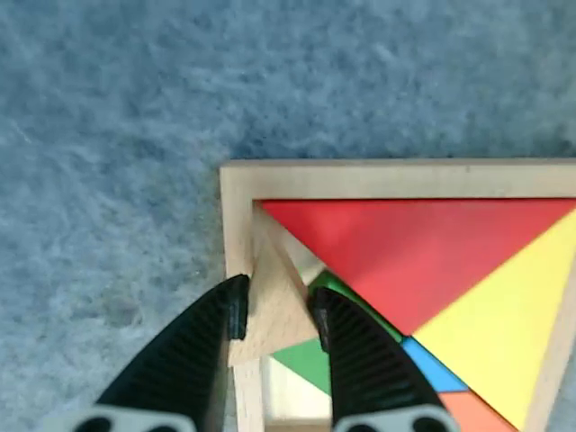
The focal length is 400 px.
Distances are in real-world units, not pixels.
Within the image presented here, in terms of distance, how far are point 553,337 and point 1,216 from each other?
0.192 m

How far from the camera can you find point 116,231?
0.133 metres

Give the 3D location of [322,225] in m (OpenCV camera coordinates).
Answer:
(0.007, 0.003, 0.124)

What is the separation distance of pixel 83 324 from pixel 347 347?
4.02 inches

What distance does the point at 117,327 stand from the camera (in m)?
0.147

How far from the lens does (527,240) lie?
12.9 cm

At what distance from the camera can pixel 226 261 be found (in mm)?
129

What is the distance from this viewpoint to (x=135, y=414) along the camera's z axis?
73 mm

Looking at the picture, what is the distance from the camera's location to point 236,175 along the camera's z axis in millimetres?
118

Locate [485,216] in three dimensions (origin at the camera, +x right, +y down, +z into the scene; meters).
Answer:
(0.057, 0.000, 0.125)

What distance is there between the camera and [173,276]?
0.139 metres

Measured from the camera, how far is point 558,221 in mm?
127

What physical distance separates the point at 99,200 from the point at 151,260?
2.5 centimetres

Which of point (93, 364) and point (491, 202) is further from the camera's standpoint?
point (93, 364)

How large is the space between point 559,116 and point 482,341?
0.078 m

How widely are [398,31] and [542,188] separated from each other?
0.207ft

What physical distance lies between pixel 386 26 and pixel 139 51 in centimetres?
6.9

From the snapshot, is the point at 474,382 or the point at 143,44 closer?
the point at 143,44

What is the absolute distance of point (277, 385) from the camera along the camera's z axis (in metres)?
0.157

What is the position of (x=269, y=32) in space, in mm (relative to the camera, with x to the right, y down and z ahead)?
(-8, -50, 112)

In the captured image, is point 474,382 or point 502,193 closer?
point 502,193
